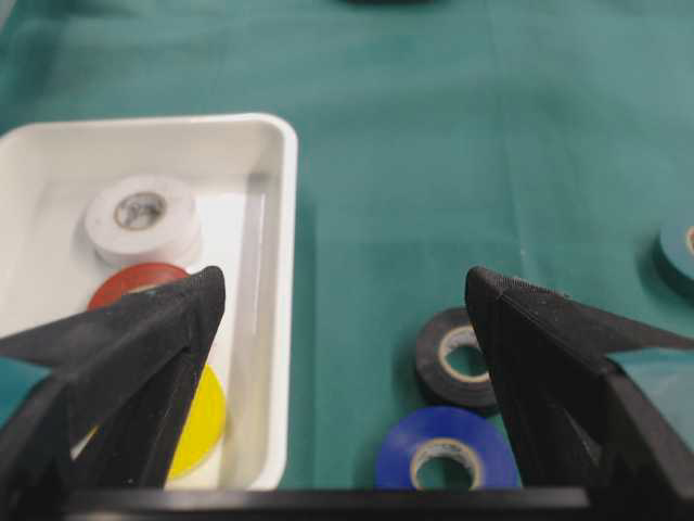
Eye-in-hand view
Given the surface at (x=421, y=42) and the surface at (x=56, y=204), the farther one from the lens is the surface at (x=421, y=42).
In camera coordinates, the surface at (x=410, y=157) has a depth of 54.0cm.
Looking at the surface at (x=312, y=80) and the surface at (x=437, y=454), the camera sits closer to the surface at (x=437, y=454).
The surface at (x=570, y=406) appears at a camera distance of 10.7cm.
Along the camera's viewing axis, the surface at (x=401, y=478) is 36.8cm out.
The 3D distance between the surface at (x=437, y=454) and the surface at (x=56, y=204) comes to 33.6cm.
The actual distance between the surface at (x=401, y=478) and the surface at (x=421, y=42) is close to 41.0cm.
